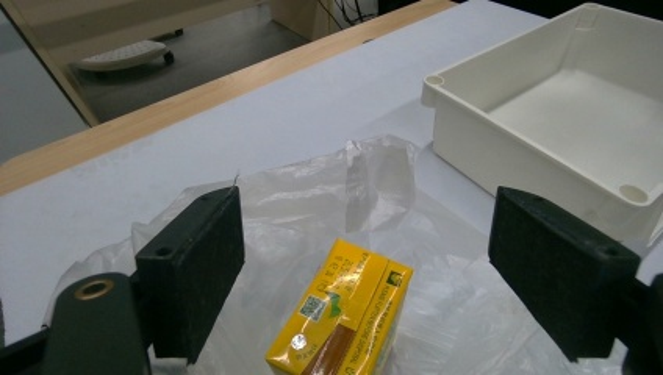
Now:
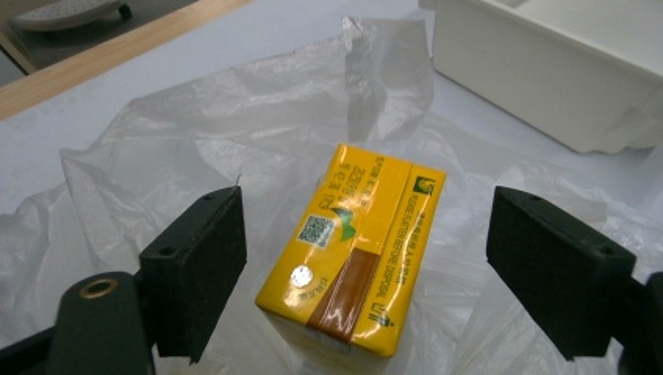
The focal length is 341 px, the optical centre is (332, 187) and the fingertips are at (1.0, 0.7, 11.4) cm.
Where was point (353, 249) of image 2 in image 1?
[337, 325]
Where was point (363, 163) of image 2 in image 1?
[352, 256]
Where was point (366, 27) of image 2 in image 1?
[364, 148]
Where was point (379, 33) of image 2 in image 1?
[373, 152]
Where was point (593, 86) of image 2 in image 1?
[559, 188]
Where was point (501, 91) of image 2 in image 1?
[487, 180]
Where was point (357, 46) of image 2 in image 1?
[356, 161]
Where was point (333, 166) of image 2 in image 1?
[330, 257]
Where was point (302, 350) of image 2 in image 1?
out of view
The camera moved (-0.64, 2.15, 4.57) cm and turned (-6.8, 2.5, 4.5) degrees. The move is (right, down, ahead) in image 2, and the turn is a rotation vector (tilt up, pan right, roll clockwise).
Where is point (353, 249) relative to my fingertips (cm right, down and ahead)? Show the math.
In image 1: (337, 325)
Lens distortion: small
With the camera's turn undone = (337, 325) rotated by (6.8, -2.5, -4.5) degrees = (331, 280)
Shift in y = 280 - 249 = 31 px
Pixels from centre = 280 - 187 = 93 px
Depth = (focal length · move down - pixels from centre · move ahead) / shift = (341 · 2.15 - 93 · 4.57) / 31 = (733.15 - 425.01) / 31 = 308.14 / 31 = 9.9 cm
Right of the camera = (x - centre x) · depth / focal length = (353 - 332) · 9.9 / 341 = 0.6 cm
Down from the camera = (y - centre y) · depth / focal length = (249 - 187) · 9.9 / 341 = 1.8 cm
From the fingertips = (right, down, depth) - fingertips = (0.6, 1.8, 9.9) - (1.0, 0.7, 11.4) = (-0.4, 1.1, -1.5) cm
Between the fingers? yes
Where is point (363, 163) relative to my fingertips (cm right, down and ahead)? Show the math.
In image 1: (352, 256)
Lens distortion: small
With the camera's turn undone = (352, 256) rotated by (6.8, -2.5, -4.5) degrees = (341, 213)
Shift in y = 213 - 163 = 50 px
Pixels from centre = 213 - 187 = 26 px
Depth = (focal length · move down - pixels from centre · move ahead) / shift = (341 · 2.15 - 26 · 4.57) / 50 = (733.15 - 118.82) / 50 = 614.33 / 50 = 12.3 cm
Right of the camera = (x - centre x) · depth / focal length = (363 - 332) · 12.3 / 341 = 1.1 cm
Down from the camera = (y - centre y) · depth / focal length = (163 - 187) · 12.3 / 341 = -0.9 cm
From the fingertips = (right, down, depth) - fingertips = (1.1, -0.9, 12.3) - (1.0, 0.7, 11.4) = (0.1, -1.6, 0.9) cm
Between the fingers? maybe
